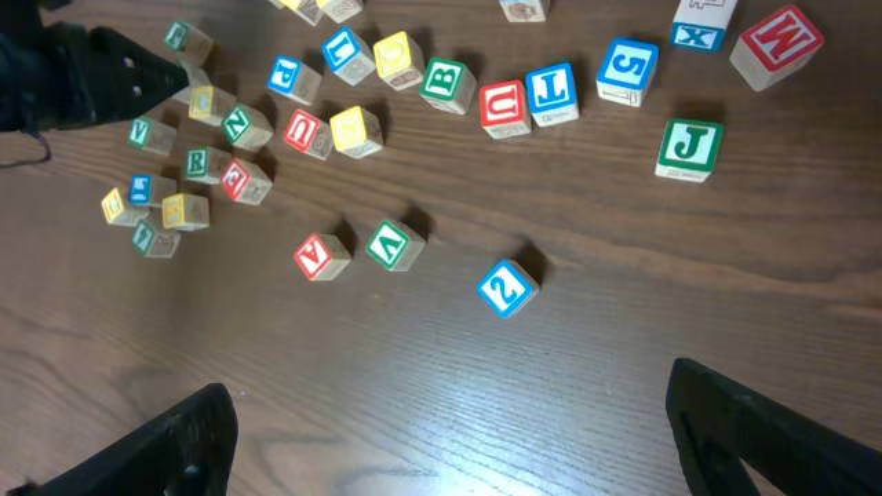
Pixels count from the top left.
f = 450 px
As the wrist camera sees it, which direction, right or left, takes the gripper away from contact with the green-lettered block at pixel (693,137)? left
Sweeping a vertical line from the image's left edge toward its right, would it reach the green-lettered block at pixel (693,137) before the yellow block at pixel (393,47)? no
With y growing downward, would a filter keeping objects whose y is smaller than the y of the yellow block at pixel (393,47) keep the green-lettered block at pixel (693,137)? no
